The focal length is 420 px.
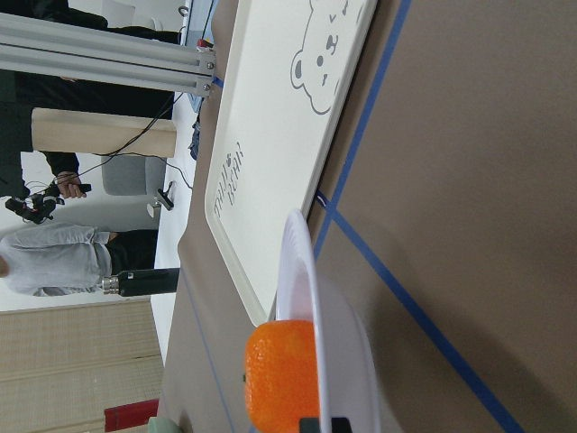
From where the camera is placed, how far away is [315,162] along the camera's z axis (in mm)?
348

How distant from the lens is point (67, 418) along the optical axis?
1784mm

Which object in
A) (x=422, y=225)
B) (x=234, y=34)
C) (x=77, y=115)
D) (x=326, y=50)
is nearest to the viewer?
(x=422, y=225)

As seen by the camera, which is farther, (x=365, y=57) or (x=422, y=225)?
(x=365, y=57)

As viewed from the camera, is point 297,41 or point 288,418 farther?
point 297,41

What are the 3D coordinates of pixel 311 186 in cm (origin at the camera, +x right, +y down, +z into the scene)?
(1.9, -2.5, 36.2)

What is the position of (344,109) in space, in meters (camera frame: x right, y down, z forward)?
(0.044, -0.085, 0.334)

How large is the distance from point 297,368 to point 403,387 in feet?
0.37

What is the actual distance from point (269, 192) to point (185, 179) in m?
0.81

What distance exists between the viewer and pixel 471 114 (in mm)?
230

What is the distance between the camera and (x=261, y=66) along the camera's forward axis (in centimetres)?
47.3

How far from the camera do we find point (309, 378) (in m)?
0.20

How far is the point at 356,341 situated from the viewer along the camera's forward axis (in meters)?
0.18

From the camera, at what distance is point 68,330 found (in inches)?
85.06

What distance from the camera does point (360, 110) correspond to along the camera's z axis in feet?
1.04

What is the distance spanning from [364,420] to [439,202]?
139 mm

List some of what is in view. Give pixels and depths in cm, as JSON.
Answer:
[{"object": "orange", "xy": [280, 370], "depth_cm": 20.1}, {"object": "tray", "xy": [270, 179], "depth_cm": 45.5}]

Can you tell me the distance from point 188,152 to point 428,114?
998 millimetres
